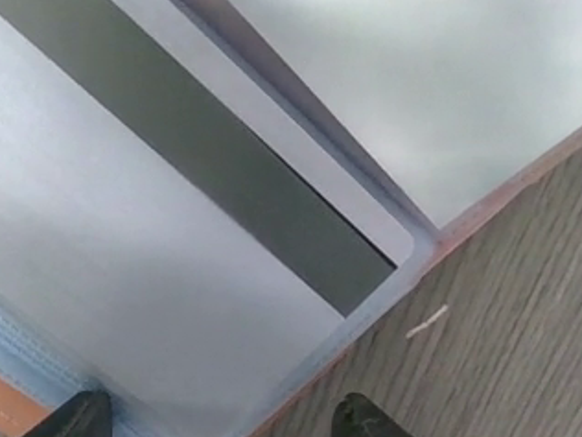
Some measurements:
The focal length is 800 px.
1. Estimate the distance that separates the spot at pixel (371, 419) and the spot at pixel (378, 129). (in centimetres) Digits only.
4.7
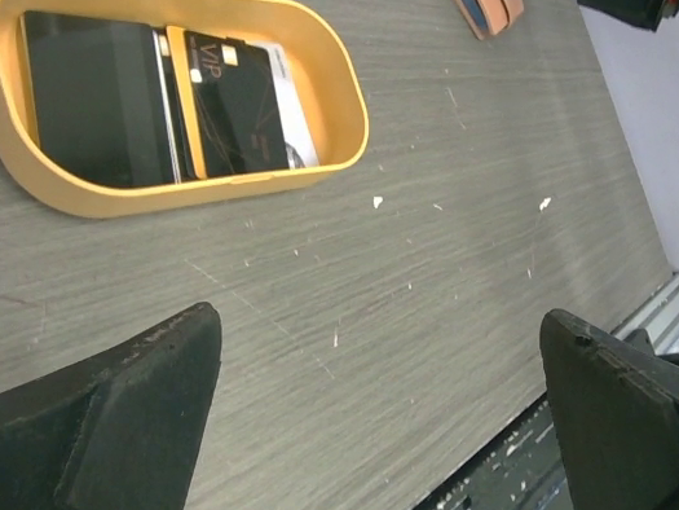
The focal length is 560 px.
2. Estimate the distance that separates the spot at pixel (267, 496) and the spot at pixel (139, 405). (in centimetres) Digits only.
20.7
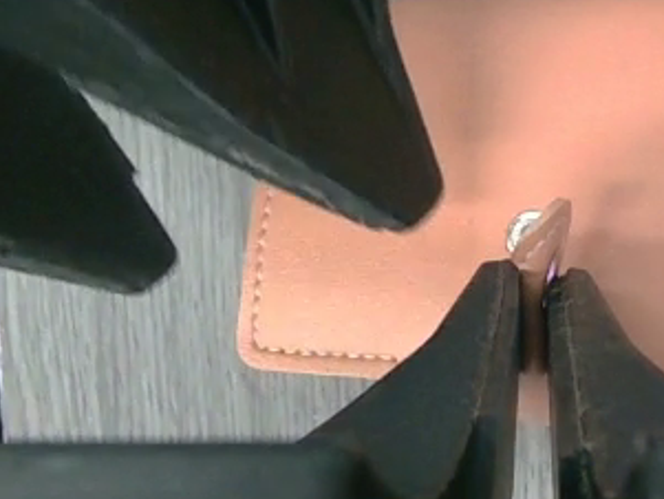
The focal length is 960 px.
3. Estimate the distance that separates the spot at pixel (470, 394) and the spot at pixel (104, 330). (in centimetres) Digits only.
16.9
